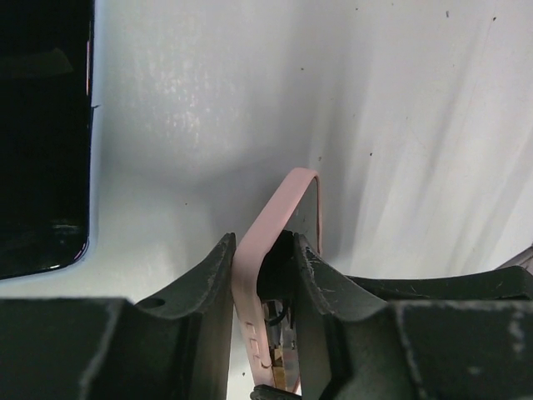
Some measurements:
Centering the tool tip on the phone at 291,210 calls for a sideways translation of 1.1 cm to the right.
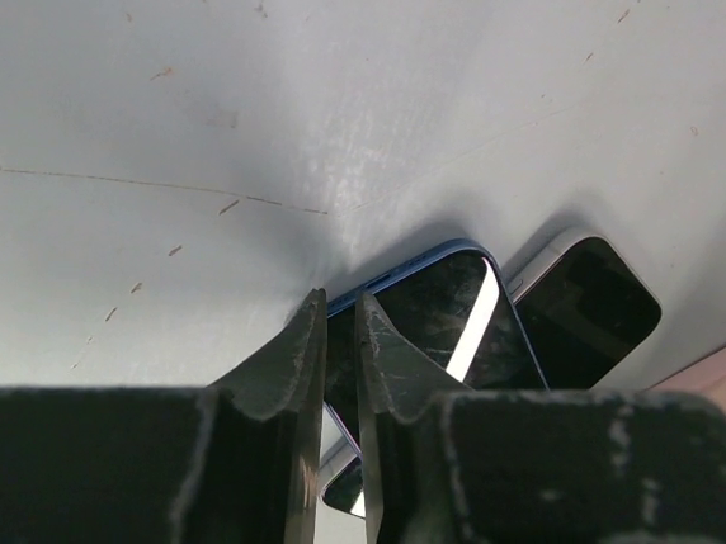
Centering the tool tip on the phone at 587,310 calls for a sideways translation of 9.3 cm to the right.
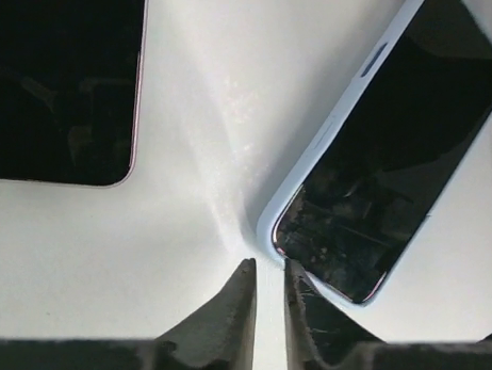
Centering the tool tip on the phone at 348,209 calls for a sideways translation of 3.7 cm to the right.
